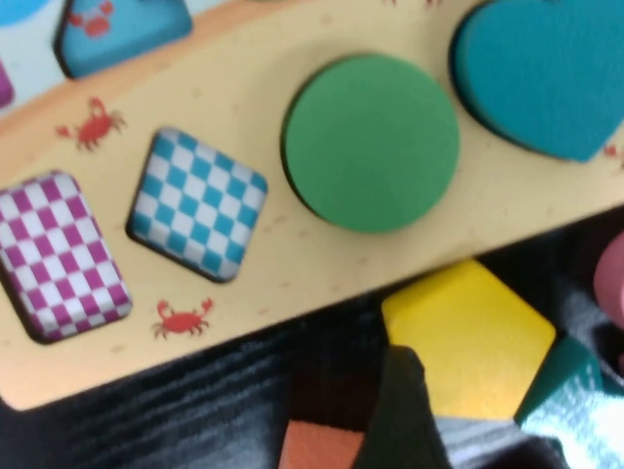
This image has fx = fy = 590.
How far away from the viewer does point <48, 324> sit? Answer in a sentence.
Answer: Point <48, 324> sits about 14.0 cm away.
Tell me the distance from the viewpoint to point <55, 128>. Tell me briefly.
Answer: About 13.2 cm from the camera.
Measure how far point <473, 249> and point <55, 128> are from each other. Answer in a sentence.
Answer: They're about 9.7 cm apart.
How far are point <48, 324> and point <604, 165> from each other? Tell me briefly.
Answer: Around 13.2 cm, point to point.
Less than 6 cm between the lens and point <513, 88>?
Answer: Nope
